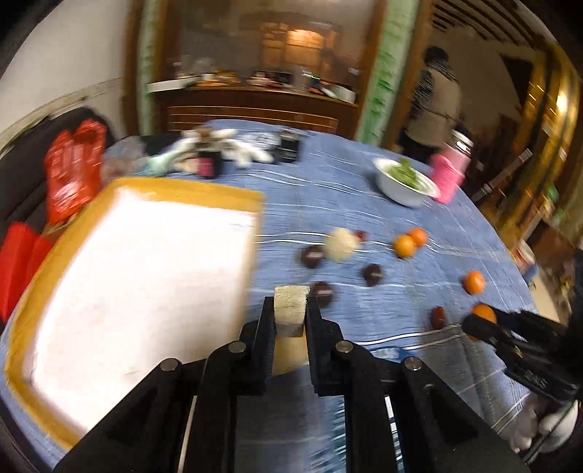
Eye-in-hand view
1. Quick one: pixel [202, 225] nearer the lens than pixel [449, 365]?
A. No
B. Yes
A
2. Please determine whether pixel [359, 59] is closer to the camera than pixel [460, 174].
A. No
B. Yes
A
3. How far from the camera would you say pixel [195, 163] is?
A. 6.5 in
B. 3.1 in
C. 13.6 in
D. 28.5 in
C
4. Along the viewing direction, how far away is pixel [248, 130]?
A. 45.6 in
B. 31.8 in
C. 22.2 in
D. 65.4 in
C
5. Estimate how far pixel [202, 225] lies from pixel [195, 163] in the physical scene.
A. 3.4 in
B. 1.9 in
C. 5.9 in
C
